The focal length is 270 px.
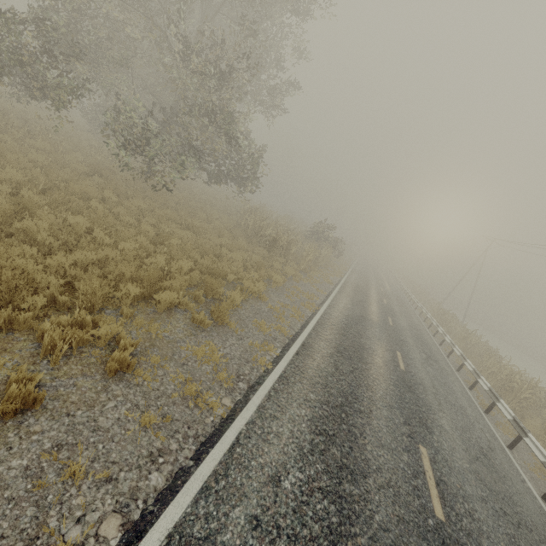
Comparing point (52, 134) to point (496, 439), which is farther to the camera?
point (52, 134)

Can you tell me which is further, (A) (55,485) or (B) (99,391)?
(B) (99,391)

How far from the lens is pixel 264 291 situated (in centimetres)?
1102

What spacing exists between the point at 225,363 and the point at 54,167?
11.2 m

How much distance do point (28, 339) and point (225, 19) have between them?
20385 millimetres

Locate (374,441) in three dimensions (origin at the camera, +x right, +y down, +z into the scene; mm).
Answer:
(2096, 3464, 5613)

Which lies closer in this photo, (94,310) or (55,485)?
(55,485)

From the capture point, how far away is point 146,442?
3.65 meters

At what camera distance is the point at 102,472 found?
10.3 feet

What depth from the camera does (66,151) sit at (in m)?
13.9

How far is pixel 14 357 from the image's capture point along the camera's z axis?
3.74m

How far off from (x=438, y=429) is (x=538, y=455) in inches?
137

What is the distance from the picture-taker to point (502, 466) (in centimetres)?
755

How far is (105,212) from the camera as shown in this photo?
9.37 m

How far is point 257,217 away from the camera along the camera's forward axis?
1898 cm

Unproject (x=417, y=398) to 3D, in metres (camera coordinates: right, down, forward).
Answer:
(4.49, 3.91, 8.48)

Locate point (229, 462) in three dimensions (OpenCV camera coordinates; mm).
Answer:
(-598, 2633, 3787)

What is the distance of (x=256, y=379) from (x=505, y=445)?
9364 mm

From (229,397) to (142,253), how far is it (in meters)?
5.22

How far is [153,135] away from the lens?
1238 cm

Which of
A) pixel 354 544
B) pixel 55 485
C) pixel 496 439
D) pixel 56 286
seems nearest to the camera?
pixel 55 485

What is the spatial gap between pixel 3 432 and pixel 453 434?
31.5 ft

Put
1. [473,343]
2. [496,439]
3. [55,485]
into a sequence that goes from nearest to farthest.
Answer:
[55,485] → [496,439] → [473,343]
